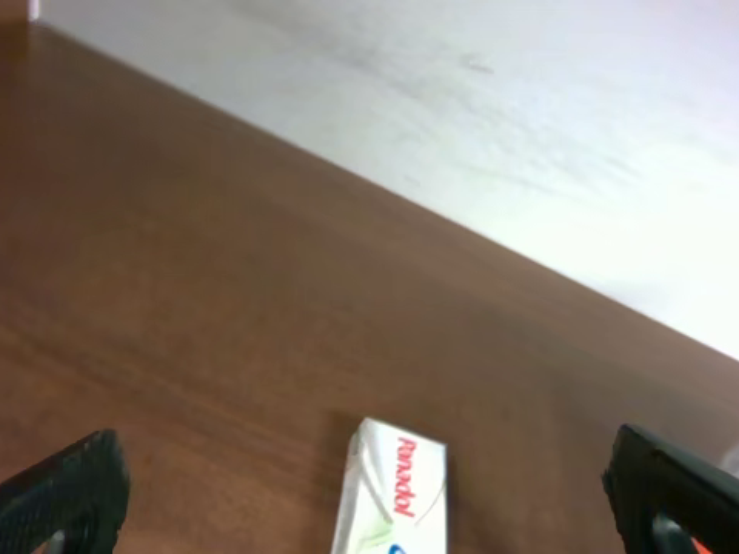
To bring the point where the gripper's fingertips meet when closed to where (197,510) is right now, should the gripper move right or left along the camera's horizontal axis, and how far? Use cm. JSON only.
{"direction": "left", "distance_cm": 8.2}

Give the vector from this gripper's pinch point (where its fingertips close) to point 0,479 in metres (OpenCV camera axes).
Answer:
(-0.161, 0.055, 0.122)

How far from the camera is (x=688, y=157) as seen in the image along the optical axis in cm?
52.2

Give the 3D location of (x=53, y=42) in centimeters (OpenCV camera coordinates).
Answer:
(-37.9, -28.1, 59.5)

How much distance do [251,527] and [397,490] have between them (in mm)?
74

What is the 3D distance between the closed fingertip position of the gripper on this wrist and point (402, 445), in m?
0.196

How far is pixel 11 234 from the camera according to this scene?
1.089ft

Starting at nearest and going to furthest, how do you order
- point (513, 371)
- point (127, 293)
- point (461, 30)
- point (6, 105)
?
point (127, 293) → point (513, 371) → point (6, 105) → point (461, 30)

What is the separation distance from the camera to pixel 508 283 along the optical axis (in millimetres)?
547

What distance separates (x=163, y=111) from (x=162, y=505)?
45.9 centimetres

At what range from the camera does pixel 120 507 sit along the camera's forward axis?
0.094m

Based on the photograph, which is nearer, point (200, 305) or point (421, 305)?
point (200, 305)

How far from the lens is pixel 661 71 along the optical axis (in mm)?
493

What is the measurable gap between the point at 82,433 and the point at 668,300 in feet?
2.042

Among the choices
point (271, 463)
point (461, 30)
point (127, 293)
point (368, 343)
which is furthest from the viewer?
point (461, 30)

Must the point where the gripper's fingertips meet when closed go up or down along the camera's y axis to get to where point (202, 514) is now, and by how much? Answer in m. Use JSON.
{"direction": "down", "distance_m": 0.080}

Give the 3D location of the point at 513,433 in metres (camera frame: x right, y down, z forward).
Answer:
(0.105, 0.114, 0.362)

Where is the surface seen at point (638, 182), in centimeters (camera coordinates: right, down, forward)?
(29.6, -10.4, 54.7)

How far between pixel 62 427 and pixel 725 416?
573 millimetres

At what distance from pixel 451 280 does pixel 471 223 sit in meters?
0.140

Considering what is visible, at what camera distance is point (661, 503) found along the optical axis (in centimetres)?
7.8

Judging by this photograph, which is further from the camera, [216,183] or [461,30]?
[461,30]

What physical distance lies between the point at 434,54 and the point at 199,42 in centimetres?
28.2

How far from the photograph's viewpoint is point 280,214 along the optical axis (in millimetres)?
482

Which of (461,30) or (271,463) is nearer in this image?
(271,463)

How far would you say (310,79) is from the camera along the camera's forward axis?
1.914ft

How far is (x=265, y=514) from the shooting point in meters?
0.249
